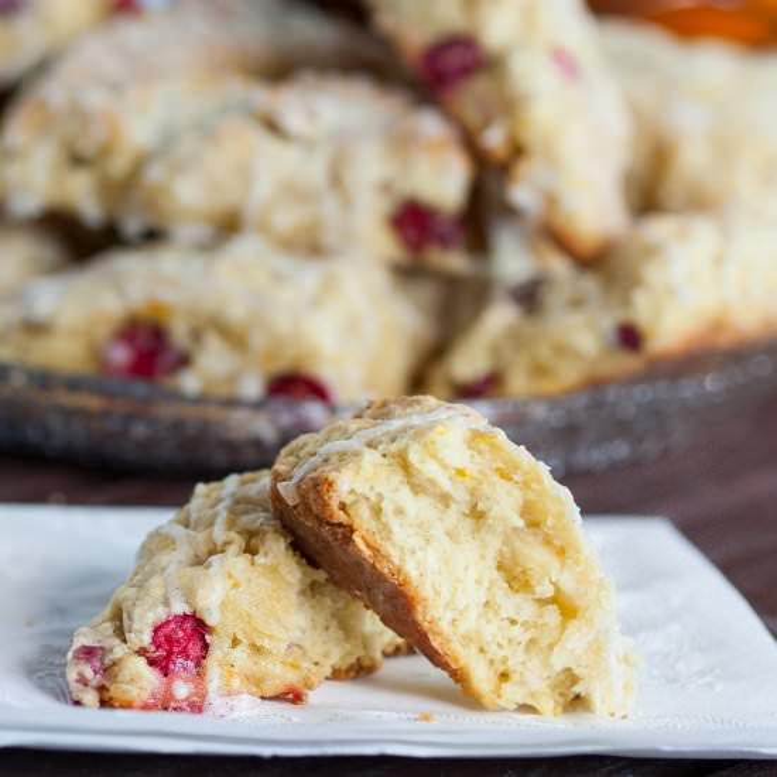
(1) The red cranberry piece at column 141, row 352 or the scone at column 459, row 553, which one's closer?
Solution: The scone
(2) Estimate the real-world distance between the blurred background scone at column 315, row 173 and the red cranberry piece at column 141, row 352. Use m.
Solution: Around 0.067 metres
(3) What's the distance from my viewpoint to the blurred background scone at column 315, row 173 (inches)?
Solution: Around 21.1 inches
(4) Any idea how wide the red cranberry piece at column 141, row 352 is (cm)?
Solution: Around 1.4 centimetres
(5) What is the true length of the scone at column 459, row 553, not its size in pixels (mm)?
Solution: Around 63 millimetres
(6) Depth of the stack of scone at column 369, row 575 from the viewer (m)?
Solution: Around 0.329 metres
